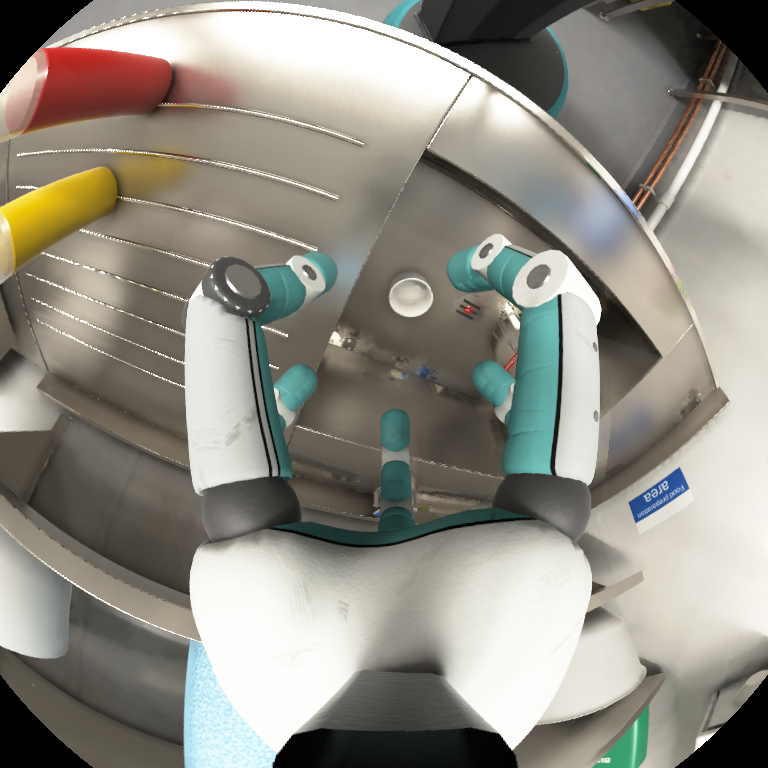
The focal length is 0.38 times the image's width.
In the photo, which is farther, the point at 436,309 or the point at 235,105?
the point at 436,309

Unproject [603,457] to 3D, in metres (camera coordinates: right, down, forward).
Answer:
(0.538, 0.180, 0.554)

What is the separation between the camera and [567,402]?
0.043 metres

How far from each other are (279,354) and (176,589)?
0.460 meters

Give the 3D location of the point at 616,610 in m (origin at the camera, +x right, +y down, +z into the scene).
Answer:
(0.656, 0.639, 0.445)

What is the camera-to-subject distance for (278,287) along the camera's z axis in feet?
0.237

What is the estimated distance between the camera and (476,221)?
44.2cm

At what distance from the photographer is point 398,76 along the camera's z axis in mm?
143

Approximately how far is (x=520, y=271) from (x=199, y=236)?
0.318 metres

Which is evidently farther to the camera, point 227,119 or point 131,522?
point 131,522

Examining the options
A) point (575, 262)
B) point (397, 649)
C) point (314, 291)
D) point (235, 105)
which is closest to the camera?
point (397, 649)

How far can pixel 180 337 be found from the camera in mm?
331

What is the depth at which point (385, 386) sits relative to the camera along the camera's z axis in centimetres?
62.2

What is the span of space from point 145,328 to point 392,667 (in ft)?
1.538

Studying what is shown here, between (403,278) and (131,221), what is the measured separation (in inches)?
17.02

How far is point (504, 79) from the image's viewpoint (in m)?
0.432

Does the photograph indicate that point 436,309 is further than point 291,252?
Yes

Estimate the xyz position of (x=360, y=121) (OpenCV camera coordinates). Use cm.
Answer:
(-2.0, -22.3, 17.5)

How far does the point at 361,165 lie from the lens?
8.05 inches

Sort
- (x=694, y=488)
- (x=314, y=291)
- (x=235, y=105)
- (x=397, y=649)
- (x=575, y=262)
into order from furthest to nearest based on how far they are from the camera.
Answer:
1. (x=694, y=488)
2. (x=575, y=262)
3. (x=235, y=105)
4. (x=314, y=291)
5. (x=397, y=649)

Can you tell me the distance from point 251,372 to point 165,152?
326mm

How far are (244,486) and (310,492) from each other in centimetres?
58.0

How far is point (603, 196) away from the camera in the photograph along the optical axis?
0.645ft
